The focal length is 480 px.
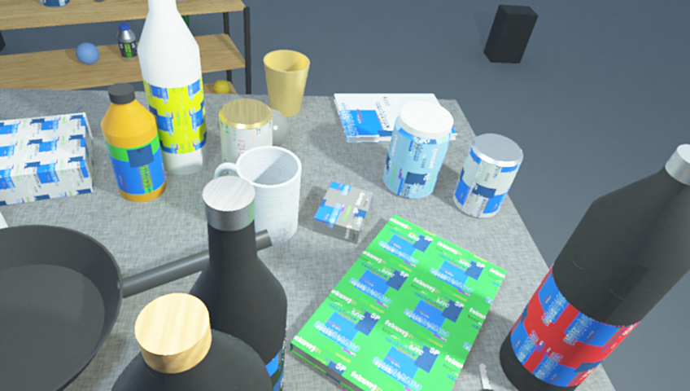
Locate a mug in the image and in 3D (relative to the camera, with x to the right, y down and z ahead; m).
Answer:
(271, 199), at (-0.090, 0.004, 0.592)

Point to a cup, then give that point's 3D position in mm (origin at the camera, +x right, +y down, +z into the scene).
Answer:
(286, 82), at (-100, -190, 816)

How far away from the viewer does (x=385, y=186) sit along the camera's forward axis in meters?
0.764

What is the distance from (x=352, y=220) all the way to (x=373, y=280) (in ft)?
0.316

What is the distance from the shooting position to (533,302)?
0.496 m

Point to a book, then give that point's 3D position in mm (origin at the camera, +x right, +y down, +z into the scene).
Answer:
[401, 314], at (67, 140, 572)

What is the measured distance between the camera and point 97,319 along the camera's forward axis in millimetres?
538

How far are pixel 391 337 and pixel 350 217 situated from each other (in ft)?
0.599

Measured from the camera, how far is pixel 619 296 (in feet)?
1.320

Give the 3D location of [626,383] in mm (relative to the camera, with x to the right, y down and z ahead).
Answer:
(930, 620, 1598)

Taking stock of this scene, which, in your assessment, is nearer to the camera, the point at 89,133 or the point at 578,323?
the point at 578,323

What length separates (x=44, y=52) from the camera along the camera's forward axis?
1.556 metres

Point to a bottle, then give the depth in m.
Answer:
(133, 146), 0.615 m

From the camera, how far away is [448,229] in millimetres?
711

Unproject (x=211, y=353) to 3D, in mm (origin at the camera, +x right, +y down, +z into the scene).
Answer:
(-61, 73, 223)

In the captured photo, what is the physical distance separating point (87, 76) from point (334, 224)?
1207 mm

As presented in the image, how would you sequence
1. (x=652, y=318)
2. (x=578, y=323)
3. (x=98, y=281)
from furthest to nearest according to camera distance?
(x=652, y=318) → (x=98, y=281) → (x=578, y=323)

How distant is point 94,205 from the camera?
26.24 inches

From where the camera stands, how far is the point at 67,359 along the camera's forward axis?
0.502 m

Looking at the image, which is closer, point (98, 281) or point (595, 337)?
point (595, 337)

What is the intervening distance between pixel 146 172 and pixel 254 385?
1.552ft
